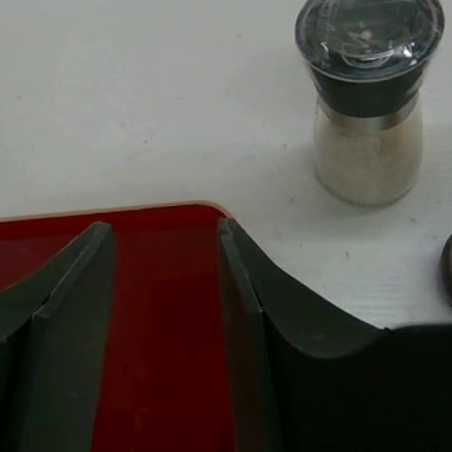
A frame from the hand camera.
Euclidean distance to the red tray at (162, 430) from fingertips - 0.199 metres
side shift to align with the shaker at (368, 32) - right: 0.086 metres
